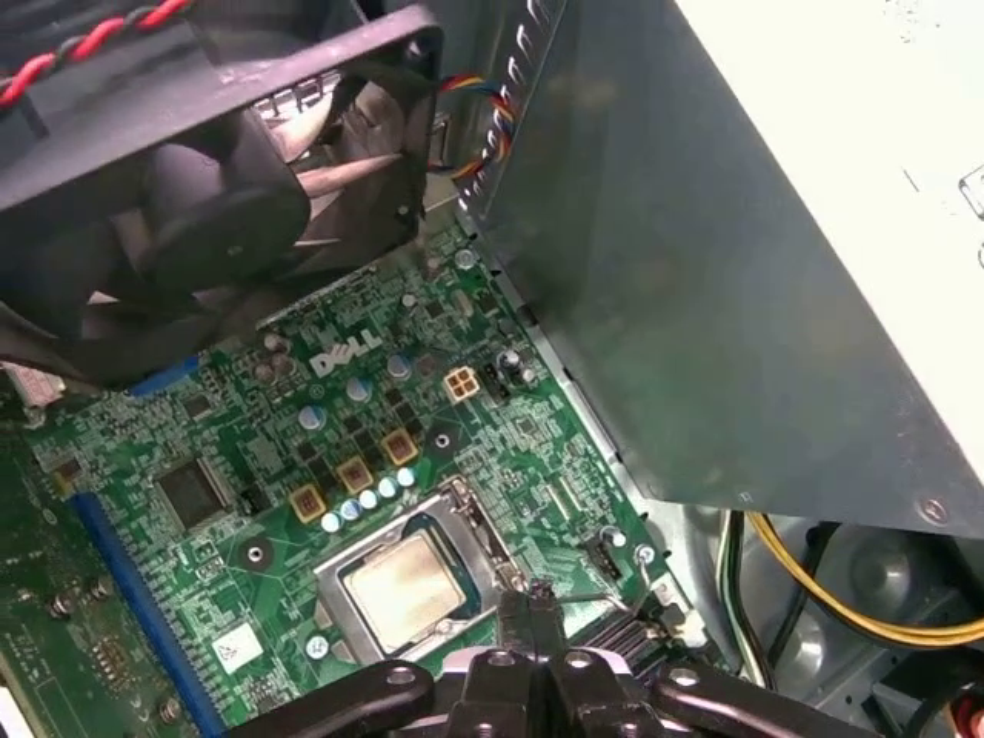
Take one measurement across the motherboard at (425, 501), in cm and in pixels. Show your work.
Real size ≈ 16.7 cm
Opposite edges: (133, 633), (587, 428)
Size in the image = √((587 - 133)² + (633 - 428)²) = 498 px
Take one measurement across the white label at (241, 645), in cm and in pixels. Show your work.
Real size ≈ 1.4 cm
Opposite edges: (220, 659), (256, 636)
Size in the image = √((256 - 220)² + (659 - 636)²) = 43 px
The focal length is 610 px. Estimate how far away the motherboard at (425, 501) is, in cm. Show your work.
Distance = focal length × real size / size in the image = 610 × 16.7 / 498 = 20.5 cm
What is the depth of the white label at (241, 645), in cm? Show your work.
Distance = focal length × real size / size in the image = 610 × 1.4 / 43 = 19.9 cm
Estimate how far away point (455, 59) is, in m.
0.17
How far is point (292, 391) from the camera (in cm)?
22.0
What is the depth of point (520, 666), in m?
0.10
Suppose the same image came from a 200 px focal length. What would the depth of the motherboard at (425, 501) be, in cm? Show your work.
Distance = focal length × real size / size in the image = 200 × 16.7 / 498 = 6.7 cm
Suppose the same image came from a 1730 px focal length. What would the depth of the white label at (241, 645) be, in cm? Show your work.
Distance = focal length × real size / size in the image = 1730 × 1.4 / 43 = 56.3 cm
